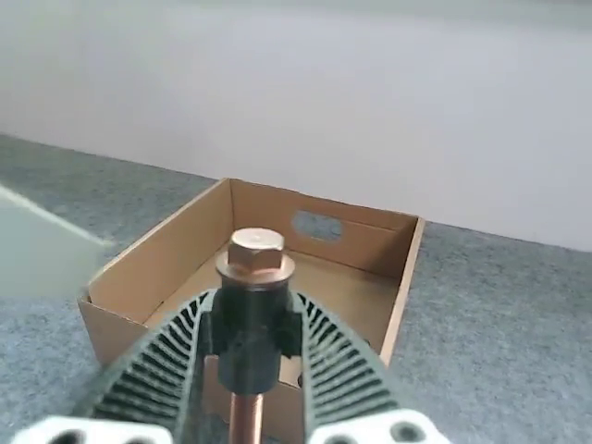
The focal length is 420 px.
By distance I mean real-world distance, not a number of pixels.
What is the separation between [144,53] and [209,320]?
44.4 cm

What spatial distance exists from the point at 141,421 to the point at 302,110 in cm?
40.0

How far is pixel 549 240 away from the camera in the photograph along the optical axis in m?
0.425

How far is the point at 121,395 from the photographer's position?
82mm

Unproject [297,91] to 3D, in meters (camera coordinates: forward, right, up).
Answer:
(0.437, 0.008, 0.129)

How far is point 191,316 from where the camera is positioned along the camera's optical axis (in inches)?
4.19

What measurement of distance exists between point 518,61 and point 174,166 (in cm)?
39.2

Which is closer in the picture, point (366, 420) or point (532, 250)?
point (366, 420)

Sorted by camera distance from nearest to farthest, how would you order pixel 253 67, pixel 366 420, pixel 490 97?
pixel 366 420, pixel 490 97, pixel 253 67

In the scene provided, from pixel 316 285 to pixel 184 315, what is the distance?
273 millimetres

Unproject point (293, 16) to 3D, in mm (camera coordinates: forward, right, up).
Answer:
(400, 4, 189)

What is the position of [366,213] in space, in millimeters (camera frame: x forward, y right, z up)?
(361, 66, 2)

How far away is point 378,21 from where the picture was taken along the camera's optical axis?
378mm

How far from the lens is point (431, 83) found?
0.390 m

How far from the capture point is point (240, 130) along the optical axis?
483mm

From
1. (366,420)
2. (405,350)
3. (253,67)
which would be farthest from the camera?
(253,67)

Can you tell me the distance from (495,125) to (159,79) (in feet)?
1.178

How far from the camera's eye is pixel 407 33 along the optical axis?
37.5 centimetres

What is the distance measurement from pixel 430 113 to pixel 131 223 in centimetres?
33.1

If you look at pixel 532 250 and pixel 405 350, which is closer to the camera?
pixel 405 350

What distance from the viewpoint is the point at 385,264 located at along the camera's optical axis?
0.379 m

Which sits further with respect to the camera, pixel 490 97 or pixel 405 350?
pixel 490 97

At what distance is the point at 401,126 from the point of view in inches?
16.51
